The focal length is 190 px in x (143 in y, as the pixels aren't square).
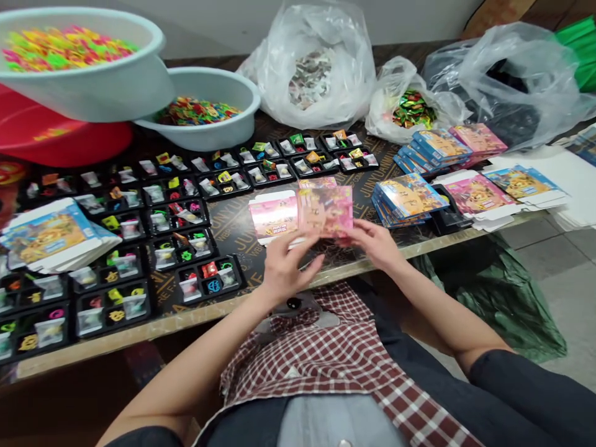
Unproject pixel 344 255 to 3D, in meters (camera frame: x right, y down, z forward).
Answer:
(0.108, 0.097, 0.433)

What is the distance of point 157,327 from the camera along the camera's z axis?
37.5cm

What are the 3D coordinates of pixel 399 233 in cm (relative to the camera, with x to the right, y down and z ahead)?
(25.2, 3.4, 44.9)

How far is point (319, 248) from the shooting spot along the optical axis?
17.29 inches

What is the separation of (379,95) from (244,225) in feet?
2.00

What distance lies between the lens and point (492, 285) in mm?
603

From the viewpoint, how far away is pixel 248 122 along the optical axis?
0.60 m

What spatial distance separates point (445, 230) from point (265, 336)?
0.49 meters

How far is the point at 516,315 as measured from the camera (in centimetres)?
54.7

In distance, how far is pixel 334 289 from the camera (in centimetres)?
44.2

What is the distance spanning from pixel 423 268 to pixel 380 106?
0.64 metres

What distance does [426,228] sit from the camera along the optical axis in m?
0.45

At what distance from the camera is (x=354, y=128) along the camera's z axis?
61.1cm

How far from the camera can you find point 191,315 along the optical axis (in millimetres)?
380

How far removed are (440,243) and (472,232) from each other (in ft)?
0.32

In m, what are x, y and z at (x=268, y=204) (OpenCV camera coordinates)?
(-0.072, -0.063, 0.499)

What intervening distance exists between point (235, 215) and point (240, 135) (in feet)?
1.06

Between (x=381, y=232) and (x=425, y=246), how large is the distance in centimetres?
18.4
